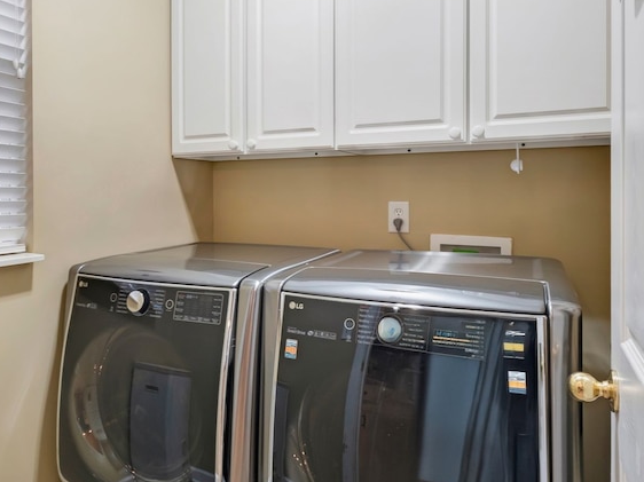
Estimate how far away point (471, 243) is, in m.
1.922
